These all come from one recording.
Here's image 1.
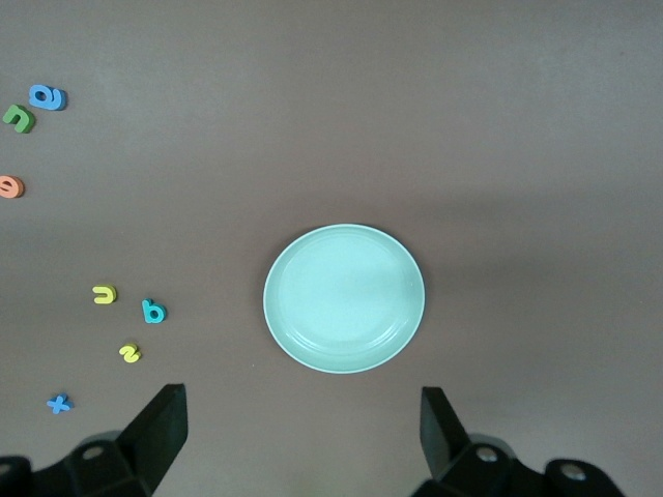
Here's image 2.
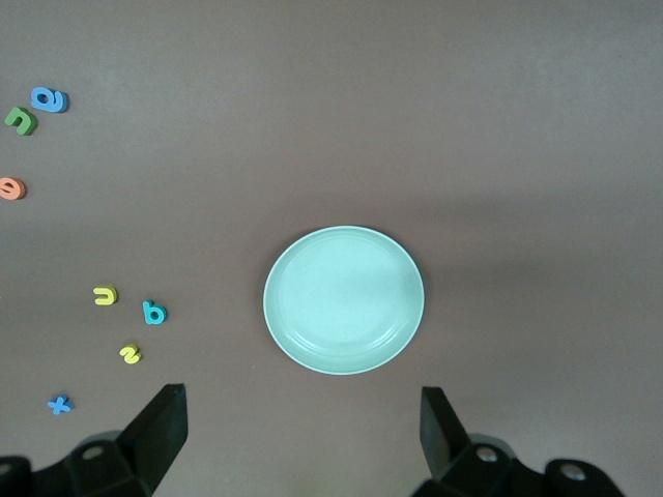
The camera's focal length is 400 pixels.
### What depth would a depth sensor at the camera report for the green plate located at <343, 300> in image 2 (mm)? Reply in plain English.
Roughly 517 mm.

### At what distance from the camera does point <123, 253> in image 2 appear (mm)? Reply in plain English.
Somewhere near 494 mm.

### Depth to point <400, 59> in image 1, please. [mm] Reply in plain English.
442 mm or so.

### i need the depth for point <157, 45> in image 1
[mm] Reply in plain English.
429 mm.

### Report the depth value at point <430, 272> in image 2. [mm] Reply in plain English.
The camera is 514 mm from point <430, 272> in image 2.

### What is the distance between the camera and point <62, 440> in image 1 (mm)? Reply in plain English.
Somewhere near 565 mm.

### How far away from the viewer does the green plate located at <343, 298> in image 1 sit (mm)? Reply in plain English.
514 mm from the camera.

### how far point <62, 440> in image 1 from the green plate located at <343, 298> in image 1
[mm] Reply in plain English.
Looks like 453 mm.

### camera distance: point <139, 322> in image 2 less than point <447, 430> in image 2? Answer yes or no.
no

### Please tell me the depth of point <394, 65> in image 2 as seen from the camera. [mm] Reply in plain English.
That's 445 mm.

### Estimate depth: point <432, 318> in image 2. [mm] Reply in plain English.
Roughly 532 mm.

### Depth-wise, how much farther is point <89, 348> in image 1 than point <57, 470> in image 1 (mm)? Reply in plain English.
Looks like 424 mm.

